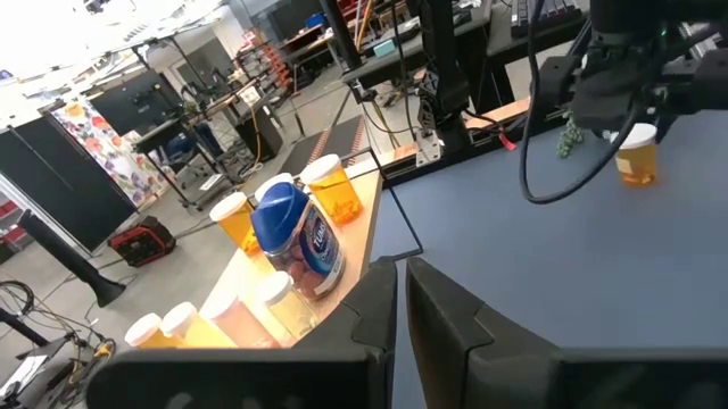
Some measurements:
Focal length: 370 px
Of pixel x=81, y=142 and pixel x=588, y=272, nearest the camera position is pixel x=588, y=272.
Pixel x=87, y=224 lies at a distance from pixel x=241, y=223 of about 4.48 m.
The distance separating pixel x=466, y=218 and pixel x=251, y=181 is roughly 3.46 m.
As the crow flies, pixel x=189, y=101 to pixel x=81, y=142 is 1.46 m.
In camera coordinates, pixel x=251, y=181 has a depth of 3.73 m.
